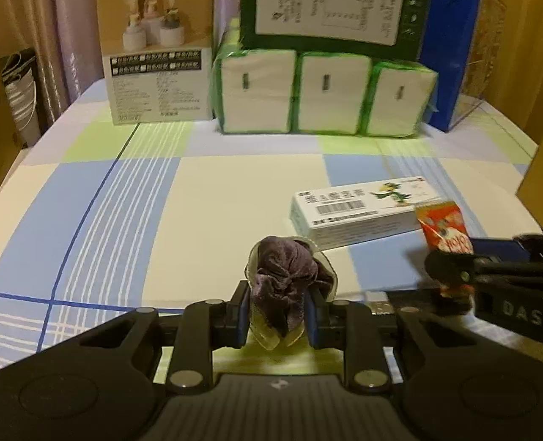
From the look of it, the surface at (174,38) is 28.7 centimetres from the camera.
The camera is separated from the surface at (445,109) by 36.9 centimetres.
From where the picture was taken, the surface at (182,151) is about 31.3 centimetres away.
The distance between the lens and the surface at (403,297) is 19.6 centimetres.
